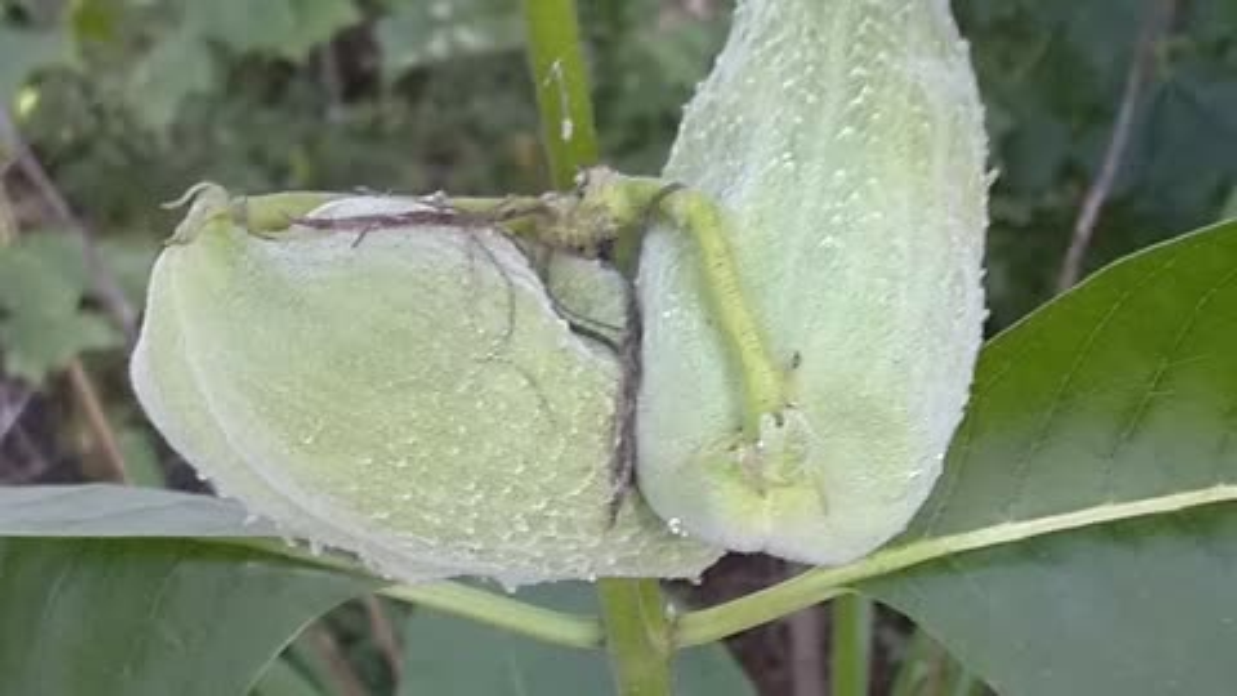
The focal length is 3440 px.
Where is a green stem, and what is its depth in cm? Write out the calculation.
Pixel: (712, 279)
Opposite edges: (645, 179), (784, 406)
Size in the image = sqrt((784 - 645)^2 + (406 - 179)^2) = 266 px
Actual size: about 3.0 cm
Depth = focal length * actual size / size in the image = 3440 * 3.0 / 266 = 38.8 cm
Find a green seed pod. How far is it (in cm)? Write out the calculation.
Pixel: (395, 398)
Opposite edges: (153, 284), (715, 552)
Size in the image = sqrt((715 - 153)^2 + (552 - 284)^2) = 623 px
Actual size: about 7.0 cm
Depth = focal length * actual size / size in the image = 3440 * 7.0 / 623 = 38.7 cm
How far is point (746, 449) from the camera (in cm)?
38.5
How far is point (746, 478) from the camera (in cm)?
38.6
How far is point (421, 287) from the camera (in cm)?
38.5
